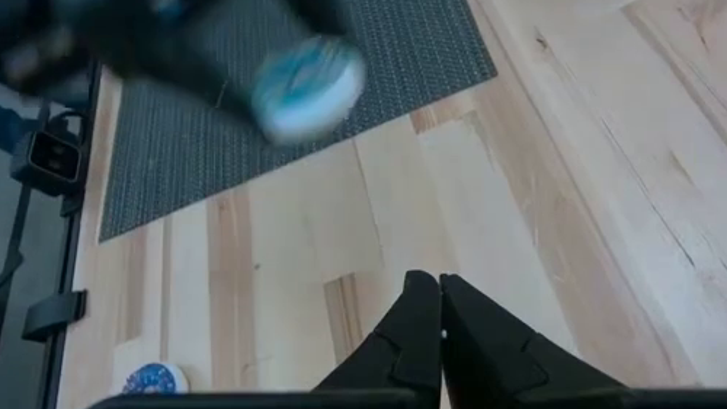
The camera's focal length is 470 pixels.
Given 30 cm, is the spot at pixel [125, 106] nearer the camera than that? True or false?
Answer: False.
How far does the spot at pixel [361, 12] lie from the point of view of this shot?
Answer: 40.6 cm.
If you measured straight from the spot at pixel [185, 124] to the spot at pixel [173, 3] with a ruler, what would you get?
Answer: 25.0 cm.
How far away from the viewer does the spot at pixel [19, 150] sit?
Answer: 43.6 cm.
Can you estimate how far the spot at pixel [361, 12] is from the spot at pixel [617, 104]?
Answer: 22.8 cm.
